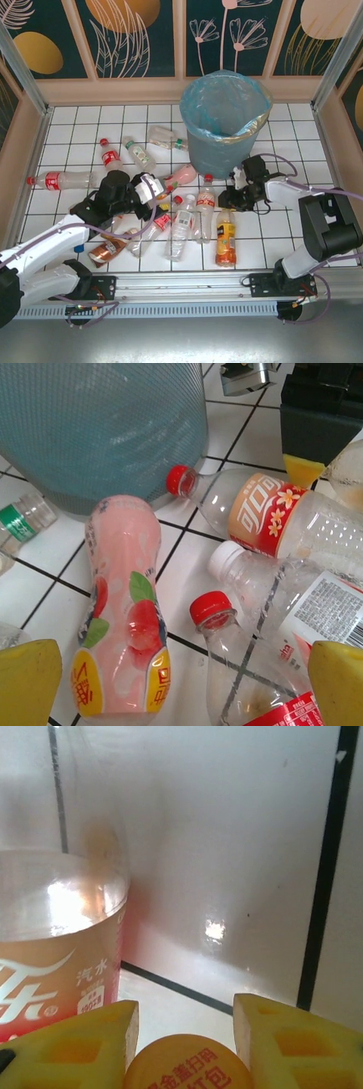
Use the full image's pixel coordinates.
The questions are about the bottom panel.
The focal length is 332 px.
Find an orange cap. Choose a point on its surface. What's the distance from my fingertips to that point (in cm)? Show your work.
Where the fingertips would meet: at (184, 1013), depth ≈ 9.3 cm
Orange cap: at (186, 1068), depth ≈ 6.8 cm
Ahead = object depth − fingertip depth = 6.8 − 9.3 = -2.5 cm
Right of the fingertips ≈ 0.0 cm
Down from the fingertips ≈ 0.2 cm
Straight-line distance = √(ahead² + right² + down²) = √((-2.5)² + 0.0² + 0.2²) = 2.5 cm
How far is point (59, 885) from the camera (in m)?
0.129
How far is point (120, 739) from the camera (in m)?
0.104
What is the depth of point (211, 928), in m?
0.104
